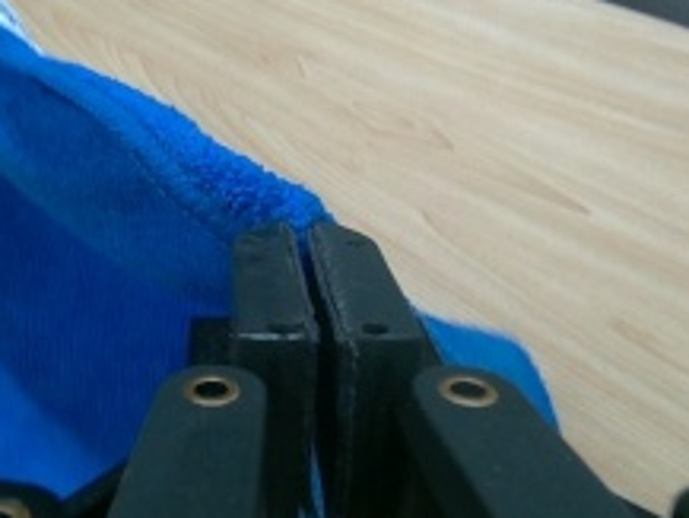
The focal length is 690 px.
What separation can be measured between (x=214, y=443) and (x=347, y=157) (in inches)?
11.92

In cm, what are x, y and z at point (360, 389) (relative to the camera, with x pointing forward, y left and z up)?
(7.8, -0.1, -1.4)

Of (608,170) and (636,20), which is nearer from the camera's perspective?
(608,170)

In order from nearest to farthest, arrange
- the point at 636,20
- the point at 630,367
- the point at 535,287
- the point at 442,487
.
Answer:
the point at 442,487 < the point at 630,367 < the point at 535,287 < the point at 636,20

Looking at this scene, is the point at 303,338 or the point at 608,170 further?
the point at 608,170

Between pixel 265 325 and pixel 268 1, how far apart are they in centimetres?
42.1

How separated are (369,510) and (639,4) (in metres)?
1.75

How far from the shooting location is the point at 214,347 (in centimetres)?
9.2

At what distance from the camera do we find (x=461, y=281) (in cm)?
30.7

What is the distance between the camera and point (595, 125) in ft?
1.26

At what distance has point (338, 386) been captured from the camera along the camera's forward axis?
7.9cm

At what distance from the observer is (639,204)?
34.6 centimetres

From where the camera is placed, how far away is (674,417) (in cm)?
27.2

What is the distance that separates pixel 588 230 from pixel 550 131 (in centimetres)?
7.1

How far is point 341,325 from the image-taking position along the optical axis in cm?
8.2

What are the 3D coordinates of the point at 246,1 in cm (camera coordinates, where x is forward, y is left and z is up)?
(45.7, 6.7, 17.4)

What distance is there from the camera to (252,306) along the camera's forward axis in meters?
0.08

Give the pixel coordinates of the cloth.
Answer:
(74,201)
